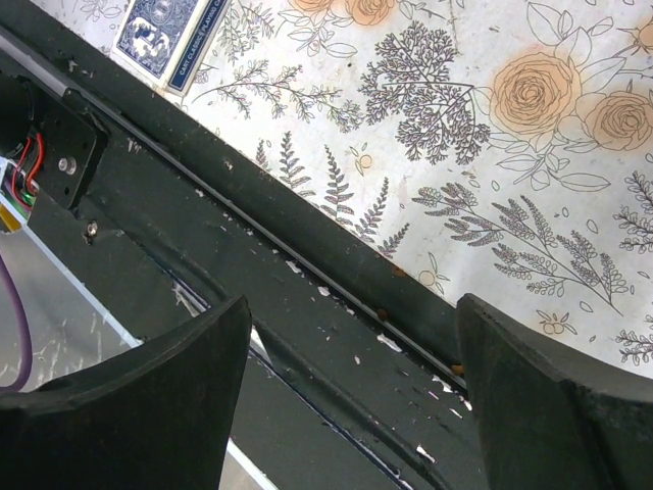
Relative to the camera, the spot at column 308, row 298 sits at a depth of 26.1 centimeters.
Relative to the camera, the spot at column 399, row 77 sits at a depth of 23.8 centimeters.
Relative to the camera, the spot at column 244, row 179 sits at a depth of 28.9 centimeters.
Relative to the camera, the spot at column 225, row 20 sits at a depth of 29.6 centimeters.
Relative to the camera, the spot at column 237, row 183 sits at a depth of 29.2 centimeters.
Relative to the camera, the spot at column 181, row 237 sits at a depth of 31.0 centimeters.
